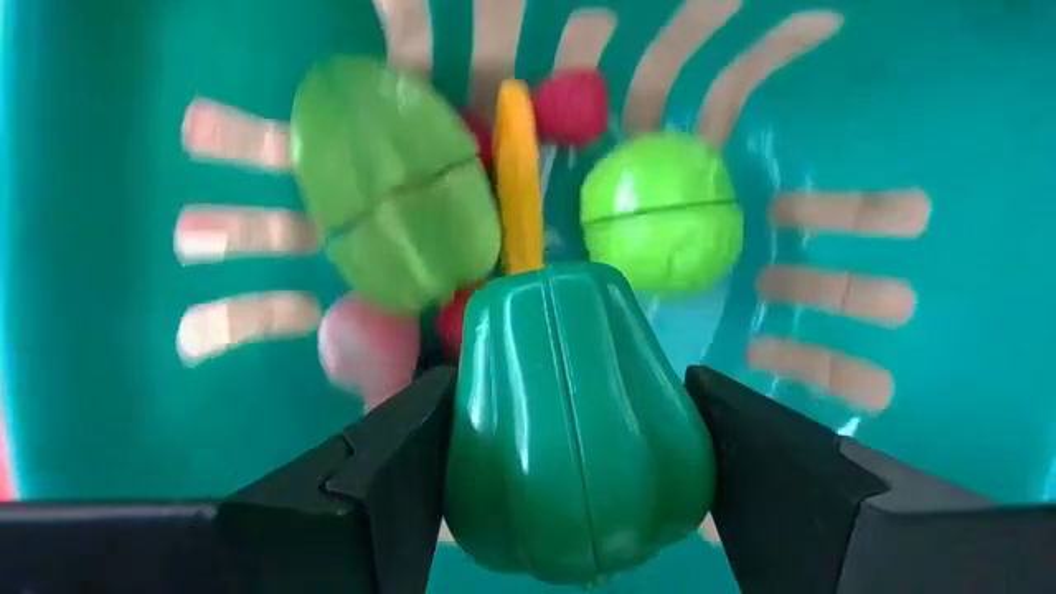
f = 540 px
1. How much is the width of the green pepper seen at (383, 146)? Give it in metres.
0.05
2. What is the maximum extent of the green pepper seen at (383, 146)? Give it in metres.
0.07
